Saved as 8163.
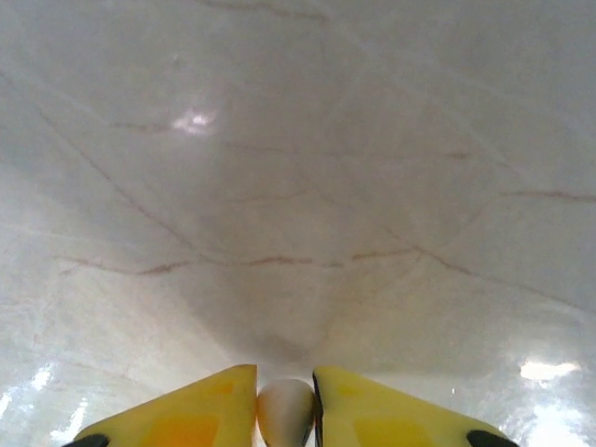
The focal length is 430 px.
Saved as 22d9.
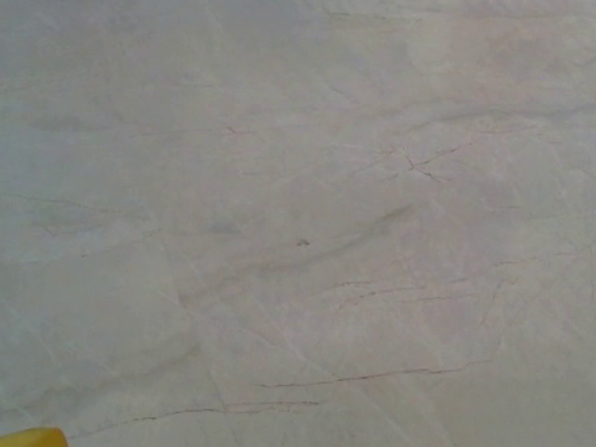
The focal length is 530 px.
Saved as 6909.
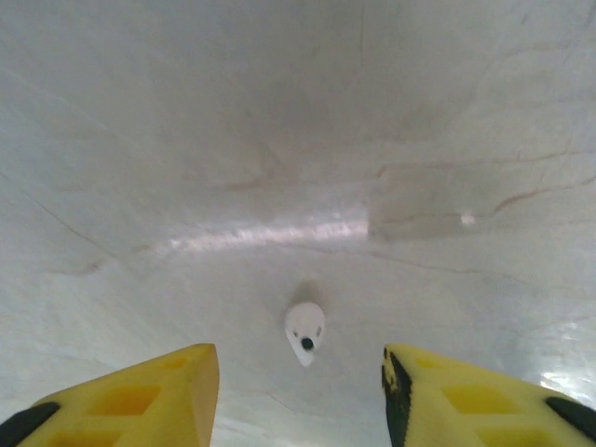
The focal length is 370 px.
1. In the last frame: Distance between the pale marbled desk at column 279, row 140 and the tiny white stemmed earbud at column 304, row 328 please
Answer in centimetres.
6.4 cm
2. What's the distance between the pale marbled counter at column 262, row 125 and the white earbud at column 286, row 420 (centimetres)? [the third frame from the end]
6.2 cm
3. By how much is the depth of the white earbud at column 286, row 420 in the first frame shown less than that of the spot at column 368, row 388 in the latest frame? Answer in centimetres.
6.3 cm
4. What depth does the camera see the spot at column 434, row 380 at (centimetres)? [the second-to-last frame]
16.2 cm
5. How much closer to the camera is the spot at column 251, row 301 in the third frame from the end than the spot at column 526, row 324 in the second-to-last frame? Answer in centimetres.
8.7 cm
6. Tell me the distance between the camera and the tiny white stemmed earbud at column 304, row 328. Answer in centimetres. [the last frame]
12.5 cm
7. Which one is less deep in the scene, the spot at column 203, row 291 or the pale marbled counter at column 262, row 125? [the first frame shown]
the pale marbled counter at column 262, row 125
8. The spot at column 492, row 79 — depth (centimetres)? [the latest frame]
8.7 cm
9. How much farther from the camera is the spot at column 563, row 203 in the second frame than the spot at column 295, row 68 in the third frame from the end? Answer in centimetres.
15.2 cm
